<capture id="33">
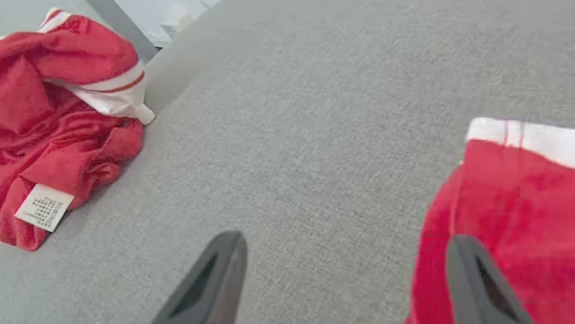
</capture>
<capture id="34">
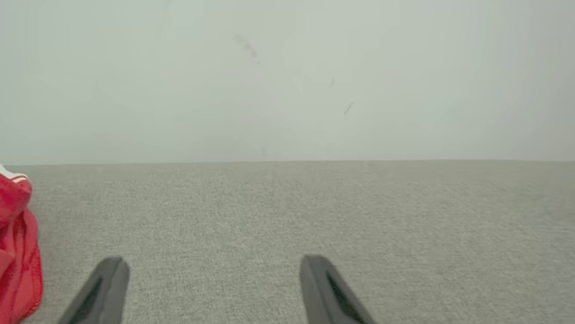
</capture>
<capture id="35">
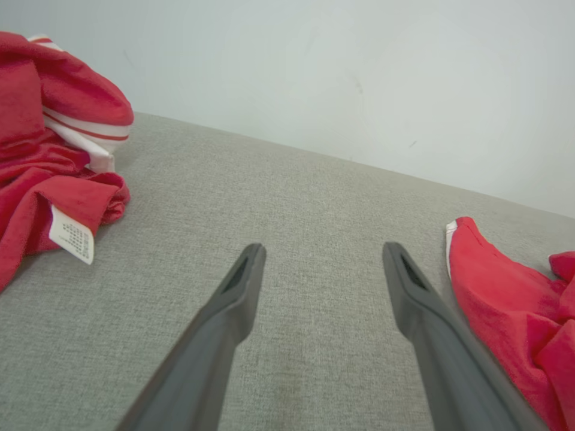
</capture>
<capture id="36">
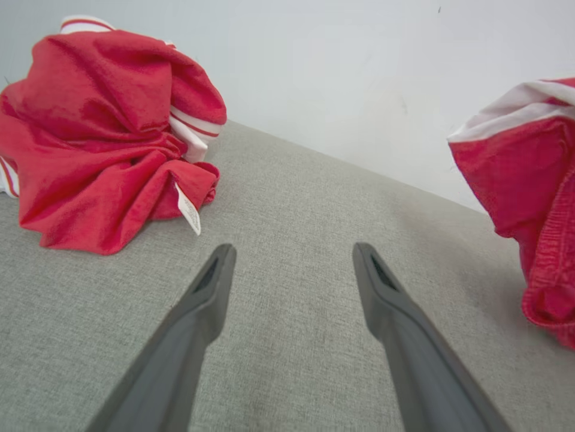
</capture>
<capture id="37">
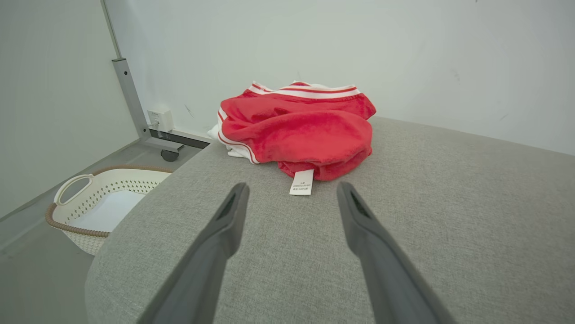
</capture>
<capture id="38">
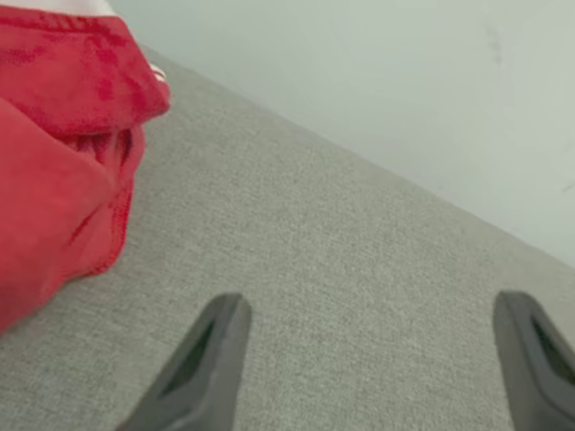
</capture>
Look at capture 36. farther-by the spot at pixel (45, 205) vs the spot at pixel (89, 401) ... 4.2 centimeters.
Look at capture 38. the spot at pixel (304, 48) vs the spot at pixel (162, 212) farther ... The spot at pixel (304, 48).
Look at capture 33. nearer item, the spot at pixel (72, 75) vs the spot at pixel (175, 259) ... The spot at pixel (175, 259).
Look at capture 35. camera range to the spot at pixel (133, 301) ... 17.6 centimeters.
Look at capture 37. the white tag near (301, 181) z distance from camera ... 24.7 centimeters.
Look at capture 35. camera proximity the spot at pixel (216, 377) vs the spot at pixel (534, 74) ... The spot at pixel (216, 377).
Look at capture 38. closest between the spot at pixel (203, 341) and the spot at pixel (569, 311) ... The spot at pixel (203, 341).
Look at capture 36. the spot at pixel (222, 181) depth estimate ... 27.9 centimeters.
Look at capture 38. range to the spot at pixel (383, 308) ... 27.3 centimeters.
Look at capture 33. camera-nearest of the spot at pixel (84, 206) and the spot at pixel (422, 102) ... The spot at pixel (422, 102).
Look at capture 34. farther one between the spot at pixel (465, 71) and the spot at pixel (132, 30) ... The spot at pixel (465, 71).
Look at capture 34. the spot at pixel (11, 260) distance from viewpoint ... 18.6 centimeters.
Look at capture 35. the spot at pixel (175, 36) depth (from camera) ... 52.3 centimeters.
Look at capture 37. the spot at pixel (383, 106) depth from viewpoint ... 64.5 centimeters.
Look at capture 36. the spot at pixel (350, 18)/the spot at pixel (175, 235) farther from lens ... The spot at pixel (350, 18).
